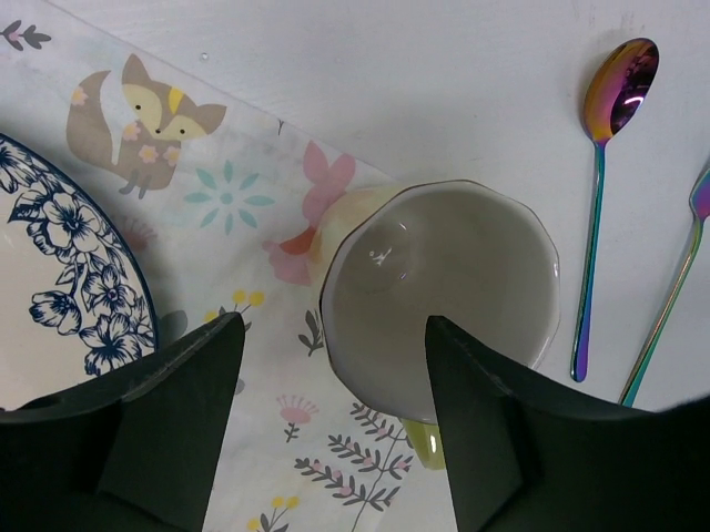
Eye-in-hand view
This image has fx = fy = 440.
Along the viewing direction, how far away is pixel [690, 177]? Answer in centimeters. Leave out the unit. 27.3
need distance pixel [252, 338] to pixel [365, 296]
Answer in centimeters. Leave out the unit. 6.7
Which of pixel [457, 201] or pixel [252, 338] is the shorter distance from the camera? pixel [457, 201]
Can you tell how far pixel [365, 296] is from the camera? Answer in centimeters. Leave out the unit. 23.8
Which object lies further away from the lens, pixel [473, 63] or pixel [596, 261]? pixel [596, 261]
